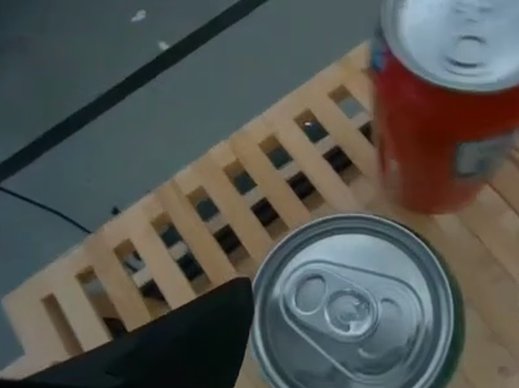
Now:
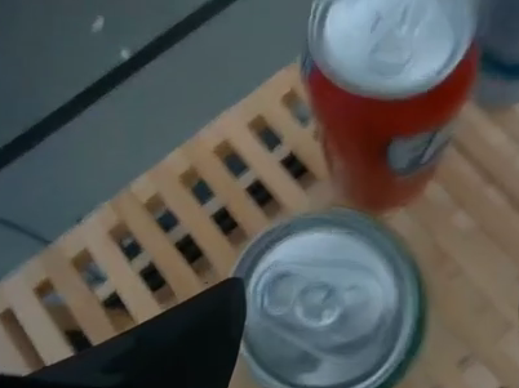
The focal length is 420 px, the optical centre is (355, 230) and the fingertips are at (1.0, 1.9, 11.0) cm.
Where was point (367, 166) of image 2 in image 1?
[426, 166]
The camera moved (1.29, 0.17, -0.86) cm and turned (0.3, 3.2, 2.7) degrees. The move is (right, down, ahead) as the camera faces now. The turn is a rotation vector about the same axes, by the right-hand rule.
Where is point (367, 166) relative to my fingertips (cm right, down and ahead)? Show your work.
Match in image 1: (426, 166)
Lens distortion: small
Without the rotation = (426, 166) rotated by (-0.3, -3.2, -2.7) degrees = (399, 166)
Parallax in x = 399 − 367 = 32 px
Pixels from centre = 399 − 355 = 44 px
Depth = (focal length × move right − pixels from centre × move ahead) / parallax = (420 × 1.29 − 44 × (-0.86)) / 32 = (541.8 − (-37.84)) / 32 = 579.64 / 32 = 18.1 cm
Right of the camera = (x − centre x) × depth / focal length = (367 − 355) × 18.1 / 420 = 0.5 cm
Down from the camera = (y − centre y) × depth / focal length = (166 − 230) × 18.1 / 420 = -2.8 cm
From the fingertips = (right, down, depth) − fingertips = (0.5, -2.8, 18.1) − (1.0, 1.9, 11.0) = (-0.5, -4.7, 7.1) cm
Between the fingers? no
